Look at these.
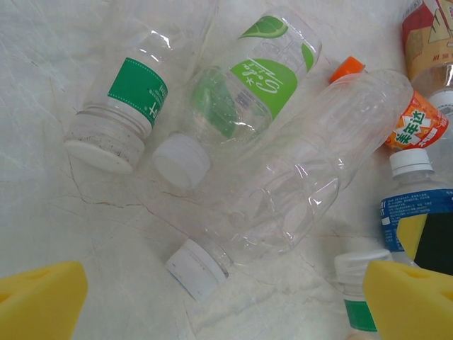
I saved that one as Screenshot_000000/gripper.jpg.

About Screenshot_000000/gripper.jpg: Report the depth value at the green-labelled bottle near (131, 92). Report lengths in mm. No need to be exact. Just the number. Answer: 149
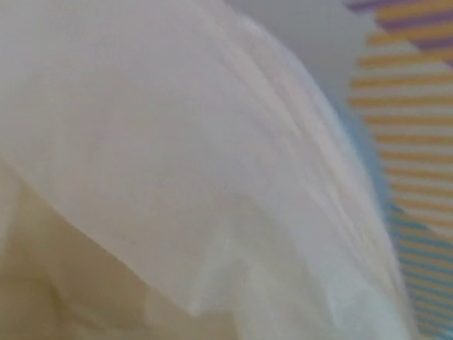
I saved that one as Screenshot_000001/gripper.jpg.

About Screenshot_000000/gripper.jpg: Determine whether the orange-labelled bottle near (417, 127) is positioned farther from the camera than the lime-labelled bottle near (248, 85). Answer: yes
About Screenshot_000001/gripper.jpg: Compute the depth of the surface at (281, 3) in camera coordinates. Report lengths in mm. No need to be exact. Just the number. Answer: 224
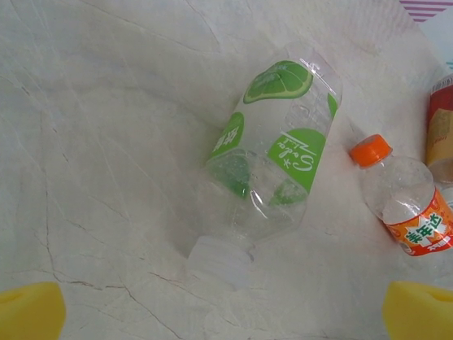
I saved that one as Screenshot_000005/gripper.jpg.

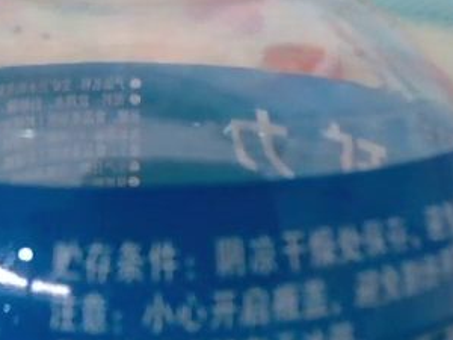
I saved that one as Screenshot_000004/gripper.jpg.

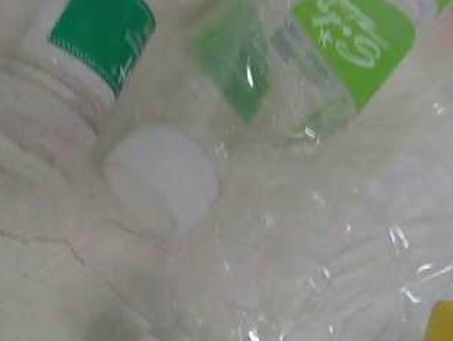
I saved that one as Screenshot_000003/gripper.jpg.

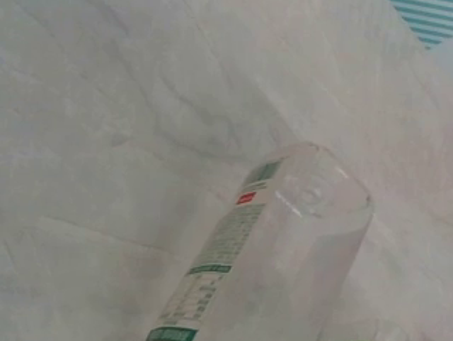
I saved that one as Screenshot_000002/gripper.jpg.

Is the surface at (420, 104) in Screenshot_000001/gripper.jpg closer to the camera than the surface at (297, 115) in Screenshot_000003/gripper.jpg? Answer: no
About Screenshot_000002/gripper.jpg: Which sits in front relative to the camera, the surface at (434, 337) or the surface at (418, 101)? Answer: surface at (434, 337)
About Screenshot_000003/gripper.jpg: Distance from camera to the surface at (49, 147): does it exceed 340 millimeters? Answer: no
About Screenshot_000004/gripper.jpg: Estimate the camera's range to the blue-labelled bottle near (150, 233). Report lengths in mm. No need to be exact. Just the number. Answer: 50
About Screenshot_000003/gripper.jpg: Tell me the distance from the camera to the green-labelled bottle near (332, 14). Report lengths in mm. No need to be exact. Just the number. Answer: 178
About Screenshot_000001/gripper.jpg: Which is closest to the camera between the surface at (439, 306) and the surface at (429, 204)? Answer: surface at (429, 204)
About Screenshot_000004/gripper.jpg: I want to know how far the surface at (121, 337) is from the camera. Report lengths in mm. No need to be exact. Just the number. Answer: 48
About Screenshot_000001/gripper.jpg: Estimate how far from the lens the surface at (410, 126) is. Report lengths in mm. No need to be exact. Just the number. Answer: 227
